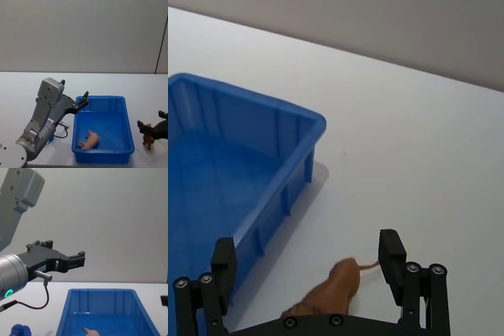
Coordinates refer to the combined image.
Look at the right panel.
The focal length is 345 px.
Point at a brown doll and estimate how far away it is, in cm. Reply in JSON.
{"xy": [336, 289], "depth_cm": 22.4}
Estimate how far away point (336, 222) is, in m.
0.319
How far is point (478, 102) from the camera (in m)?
0.457
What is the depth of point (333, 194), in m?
0.343
